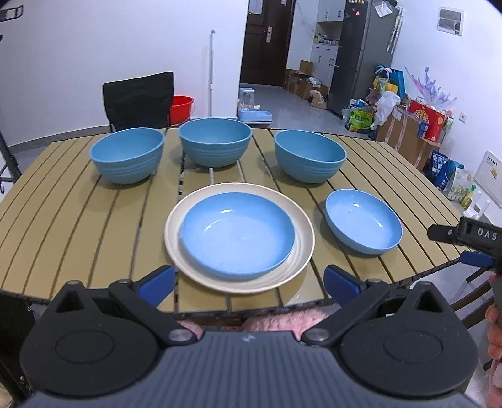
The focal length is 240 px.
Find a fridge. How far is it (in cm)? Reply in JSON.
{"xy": [360, 53], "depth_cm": 205.7}
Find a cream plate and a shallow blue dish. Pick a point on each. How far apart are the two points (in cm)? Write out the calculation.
Cream plate: at (304, 248), depth ≈ 30.2 cm
Shallow blue dish: at (237, 235), depth ≈ 31.7 cm
Gap in the image plane ≈ 9.0 cm
Depth gap = 31.7 - 30.2 = 1.5 cm
Total distance = √(gap in the image plane² + depth gap²) = √(9.0² + 1.5²) = 9.1 cm
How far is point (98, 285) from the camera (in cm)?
23.8
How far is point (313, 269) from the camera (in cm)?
30.4
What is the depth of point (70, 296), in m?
0.07
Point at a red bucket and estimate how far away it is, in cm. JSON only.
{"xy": [182, 108], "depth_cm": 150.3}
